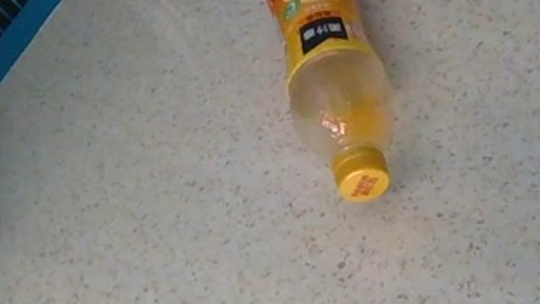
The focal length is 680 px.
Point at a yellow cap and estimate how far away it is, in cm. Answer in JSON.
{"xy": [360, 171], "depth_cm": 36.6}
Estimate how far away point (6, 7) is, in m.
0.759
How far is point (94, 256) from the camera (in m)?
0.482
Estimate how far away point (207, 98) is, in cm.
52.8
